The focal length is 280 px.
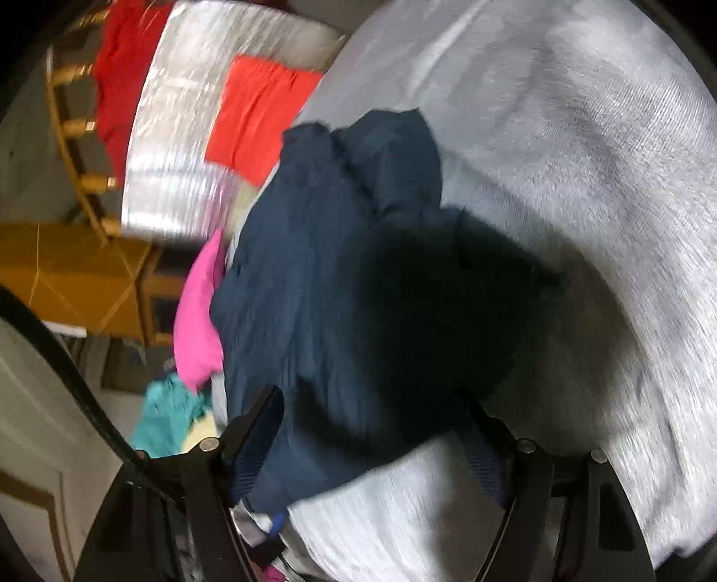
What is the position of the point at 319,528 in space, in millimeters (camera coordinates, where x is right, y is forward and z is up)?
(-45, 228, -227)

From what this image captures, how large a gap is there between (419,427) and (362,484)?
90 millimetres

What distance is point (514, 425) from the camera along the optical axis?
3.74 inches

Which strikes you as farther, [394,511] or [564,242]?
[394,511]

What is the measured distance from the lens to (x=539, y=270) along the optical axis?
90 millimetres

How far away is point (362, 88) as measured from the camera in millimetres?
241

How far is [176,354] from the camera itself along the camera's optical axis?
713 millimetres

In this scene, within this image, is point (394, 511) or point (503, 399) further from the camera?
point (394, 511)

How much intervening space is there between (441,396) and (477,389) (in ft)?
0.052

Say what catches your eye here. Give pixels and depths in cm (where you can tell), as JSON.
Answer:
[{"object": "brown box", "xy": [67, 278]}, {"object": "grey garment", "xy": [560, 134], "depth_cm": 7.2}]

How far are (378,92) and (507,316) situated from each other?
25.6cm

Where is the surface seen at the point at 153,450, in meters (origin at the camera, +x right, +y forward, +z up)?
(-0.775, 0.714, -0.500)

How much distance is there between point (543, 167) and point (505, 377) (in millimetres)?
91

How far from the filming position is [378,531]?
15.2 cm

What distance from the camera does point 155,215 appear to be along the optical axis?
82.3 cm

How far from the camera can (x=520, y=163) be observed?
94mm

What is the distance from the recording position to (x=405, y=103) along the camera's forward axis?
6.86 inches

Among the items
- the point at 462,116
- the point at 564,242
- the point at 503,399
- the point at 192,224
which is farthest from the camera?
the point at 192,224
